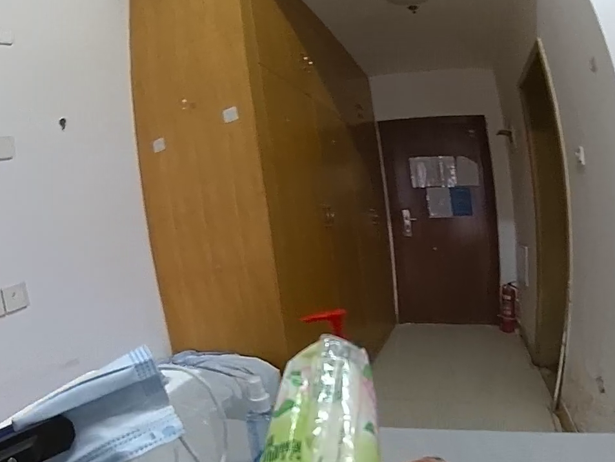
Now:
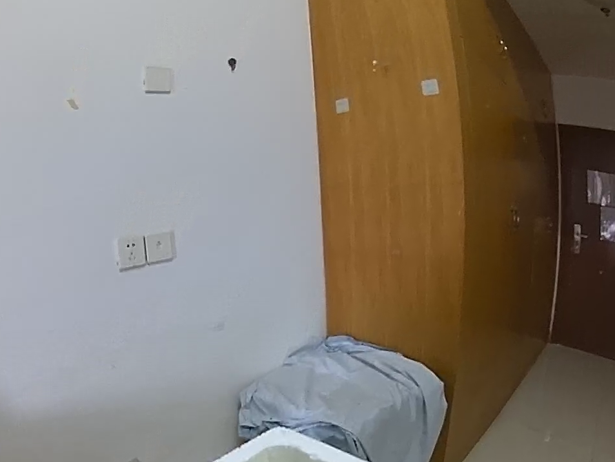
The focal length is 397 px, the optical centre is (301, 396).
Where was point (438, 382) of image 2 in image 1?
[273, 369]
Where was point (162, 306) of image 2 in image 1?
[23, 349]
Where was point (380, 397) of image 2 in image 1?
[220, 391]
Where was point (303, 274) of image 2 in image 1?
[141, 303]
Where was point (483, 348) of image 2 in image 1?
[315, 335]
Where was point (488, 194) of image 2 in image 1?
[294, 198]
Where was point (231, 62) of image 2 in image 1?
[62, 122]
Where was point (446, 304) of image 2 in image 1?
[266, 300]
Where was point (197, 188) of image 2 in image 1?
[40, 241]
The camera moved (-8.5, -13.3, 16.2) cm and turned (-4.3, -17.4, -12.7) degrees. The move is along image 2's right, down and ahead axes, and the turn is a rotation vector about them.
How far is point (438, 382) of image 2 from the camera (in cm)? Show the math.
In image 1: (273, 369)
Lens distortion: too large to triangulate
Estimated depth ~ 132.8 cm
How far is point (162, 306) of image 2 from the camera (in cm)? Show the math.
In image 1: (23, 349)
Lens distortion: too large to triangulate
Estimated depth ~ 109.0 cm
